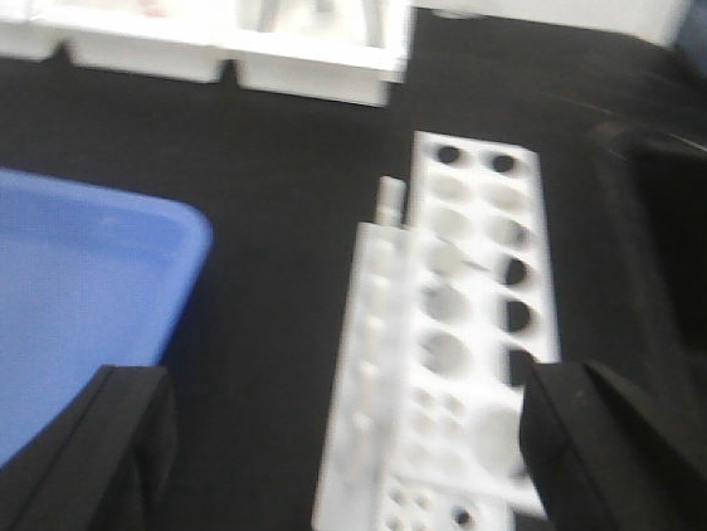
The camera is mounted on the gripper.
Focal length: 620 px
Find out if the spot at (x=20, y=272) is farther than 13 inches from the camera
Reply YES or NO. YES
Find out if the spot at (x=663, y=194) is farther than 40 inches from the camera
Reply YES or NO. NO
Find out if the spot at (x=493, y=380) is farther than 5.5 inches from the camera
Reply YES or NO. YES
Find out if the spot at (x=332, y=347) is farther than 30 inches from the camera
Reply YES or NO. NO
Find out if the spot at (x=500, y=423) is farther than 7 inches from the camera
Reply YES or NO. YES
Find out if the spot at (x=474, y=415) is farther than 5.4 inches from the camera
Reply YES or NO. YES
